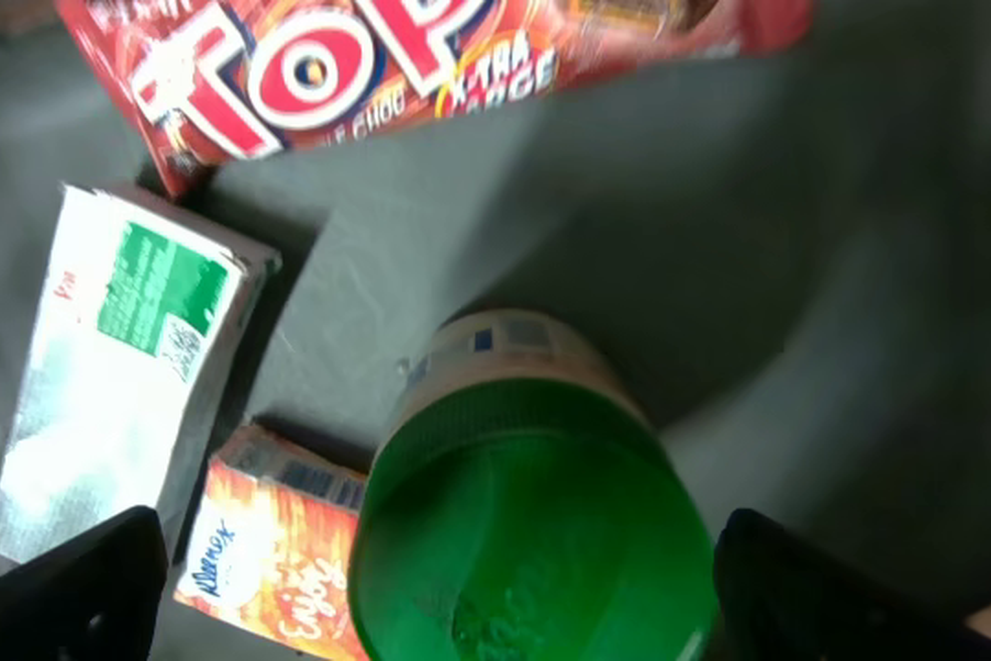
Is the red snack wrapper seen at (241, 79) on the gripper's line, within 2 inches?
nope
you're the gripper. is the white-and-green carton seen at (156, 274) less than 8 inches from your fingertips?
yep
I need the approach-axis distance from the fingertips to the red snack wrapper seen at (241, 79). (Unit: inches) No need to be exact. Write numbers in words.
three inches
